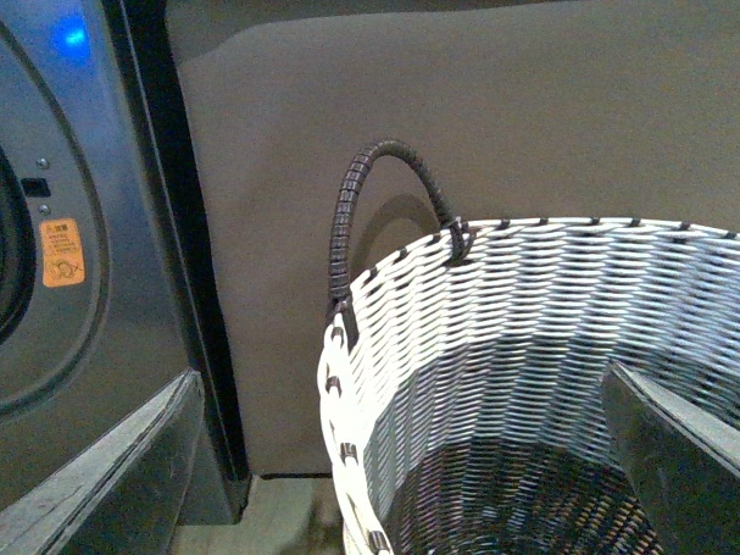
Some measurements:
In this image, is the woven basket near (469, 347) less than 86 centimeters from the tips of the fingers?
yes

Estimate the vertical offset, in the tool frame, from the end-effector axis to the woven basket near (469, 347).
down: 21.8 centimeters

